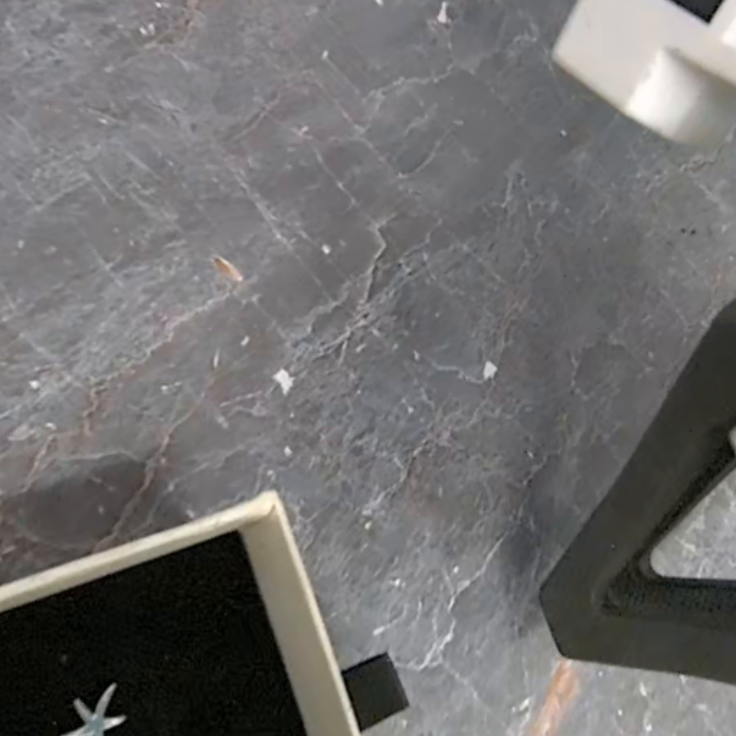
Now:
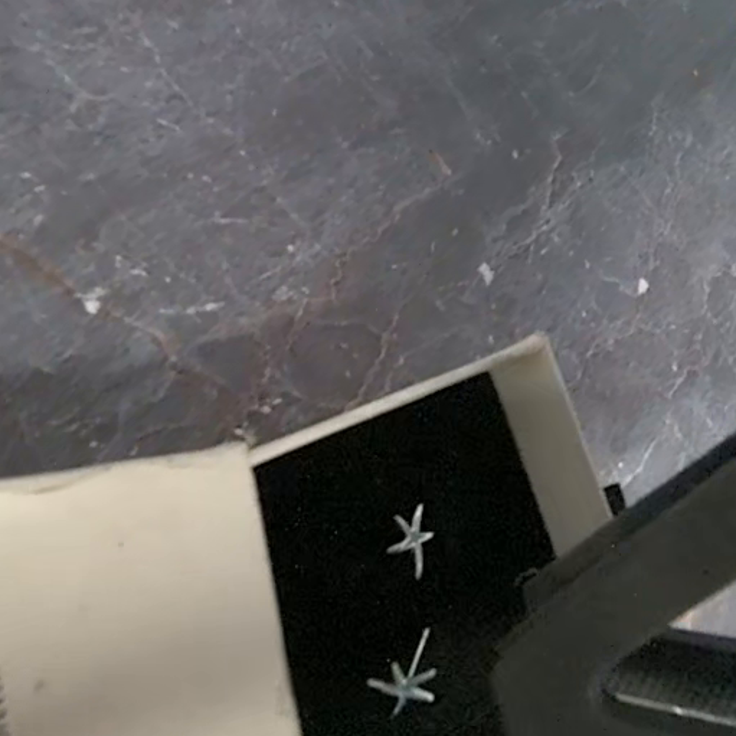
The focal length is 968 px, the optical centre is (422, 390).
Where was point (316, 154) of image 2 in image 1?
[71, 281]
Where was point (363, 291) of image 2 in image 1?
[124, 419]
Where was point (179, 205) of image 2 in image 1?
out of view
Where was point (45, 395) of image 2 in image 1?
out of view
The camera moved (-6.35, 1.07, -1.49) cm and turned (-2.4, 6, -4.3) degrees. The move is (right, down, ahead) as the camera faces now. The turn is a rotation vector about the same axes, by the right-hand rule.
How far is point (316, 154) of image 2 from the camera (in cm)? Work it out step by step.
In image 1: (71, 281)
Lens distortion: small, but non-square pixels can throw off triangulation
Depth by eye ≈ 19.2 cm
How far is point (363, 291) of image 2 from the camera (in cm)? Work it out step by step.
In image 1: (124, 419)
Lens distortion: small
With the camera's turn undone = (124, 419) rotated by (2.4, -6, 4.3) degrees = (9, 352)
Shift in x = 9 - 363 = -354 px
Pixels from centre = 9 - 422 = -413 px
Depth = (focal length * move right - pixels from centre * move ahead) / shift = (968 * (-6.35) - (-413) * (-1.49)) / (-354) = (-6146.8 - 615.37) / (-354) = -6762.17 / (-354) = 19.1 cm
